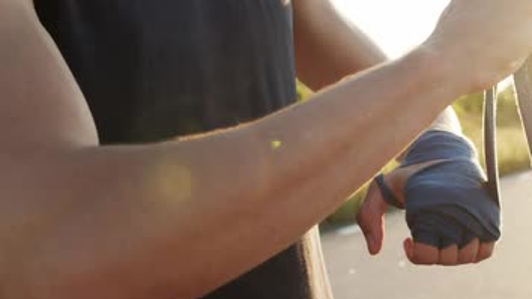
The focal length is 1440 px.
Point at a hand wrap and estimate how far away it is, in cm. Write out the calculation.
Position in the image: (447, 193)
Edge pixels: (424, 132), (466, 242)
Size in pixels = sqrt((466 - 424)^2 + (242 - 132)^2) = 118 px
True size ≈ 12.0 cm
Distance = focal length * true size / size in pixels = 1440 * 12.0 / 118 = 146.4 cm
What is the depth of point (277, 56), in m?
1.544
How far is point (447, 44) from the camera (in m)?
1.265
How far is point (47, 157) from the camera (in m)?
1.146
